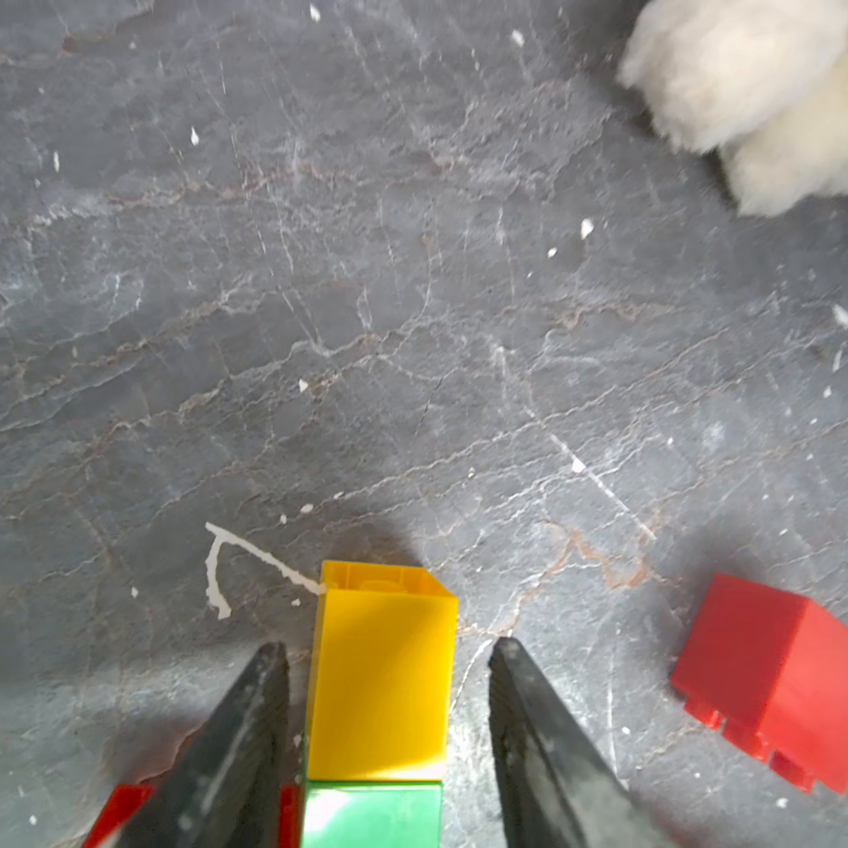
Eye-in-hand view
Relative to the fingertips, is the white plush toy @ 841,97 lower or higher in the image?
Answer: higher
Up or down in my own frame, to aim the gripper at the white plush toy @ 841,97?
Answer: up
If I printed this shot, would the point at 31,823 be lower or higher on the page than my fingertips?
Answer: lower
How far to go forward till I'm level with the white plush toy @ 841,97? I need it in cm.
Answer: 11.2 cm
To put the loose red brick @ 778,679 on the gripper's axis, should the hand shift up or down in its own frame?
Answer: down
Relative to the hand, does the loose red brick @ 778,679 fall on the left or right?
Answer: right
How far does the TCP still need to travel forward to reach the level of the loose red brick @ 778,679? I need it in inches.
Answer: 0.8 in
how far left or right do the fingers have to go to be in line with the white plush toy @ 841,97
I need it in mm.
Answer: 143 mm right
